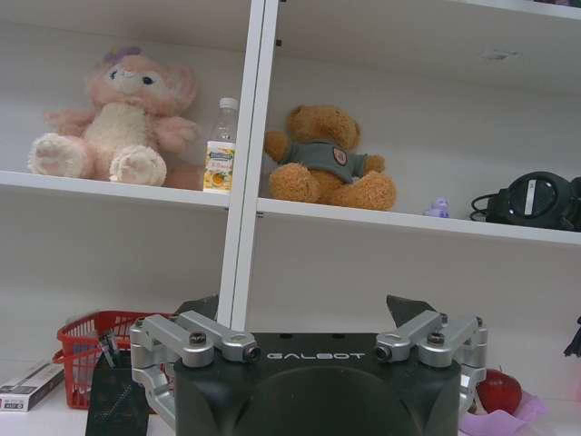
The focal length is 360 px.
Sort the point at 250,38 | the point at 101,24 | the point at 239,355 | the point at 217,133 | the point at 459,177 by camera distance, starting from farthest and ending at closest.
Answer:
1. the point at 459,177
2. the point at 101,24
3. the point at 217,133
4. the point at 250,38
5. the point at 239,355

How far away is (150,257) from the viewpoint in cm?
71.5

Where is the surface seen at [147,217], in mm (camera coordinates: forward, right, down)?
(716, -281, -4)

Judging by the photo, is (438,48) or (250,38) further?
(438,48)

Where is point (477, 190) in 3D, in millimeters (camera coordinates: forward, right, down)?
(775, 417, -64)

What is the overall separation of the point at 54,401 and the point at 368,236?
2.045 ft

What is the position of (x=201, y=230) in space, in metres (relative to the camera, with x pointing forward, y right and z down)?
(0.724, -0.175, 0.022)

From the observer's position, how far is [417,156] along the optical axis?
76.6 cm

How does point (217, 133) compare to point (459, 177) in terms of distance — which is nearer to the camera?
point (217, 133)

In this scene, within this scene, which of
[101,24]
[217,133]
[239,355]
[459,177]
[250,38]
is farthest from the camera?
[459,177]

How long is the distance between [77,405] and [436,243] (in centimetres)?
71.4

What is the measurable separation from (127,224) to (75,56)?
358 millimetres

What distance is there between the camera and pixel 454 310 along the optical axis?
0.763 metres

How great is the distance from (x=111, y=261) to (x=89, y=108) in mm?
311

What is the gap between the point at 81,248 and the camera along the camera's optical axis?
705 mm

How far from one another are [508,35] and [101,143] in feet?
2.305

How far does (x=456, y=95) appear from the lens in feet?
2.540

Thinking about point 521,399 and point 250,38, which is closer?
point 250,38

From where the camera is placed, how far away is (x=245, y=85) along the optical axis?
1.650 ft

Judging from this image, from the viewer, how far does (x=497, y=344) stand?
0.769 meters

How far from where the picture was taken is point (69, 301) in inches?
27.55

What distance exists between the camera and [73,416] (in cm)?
52.0

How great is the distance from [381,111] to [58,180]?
61.1 cm
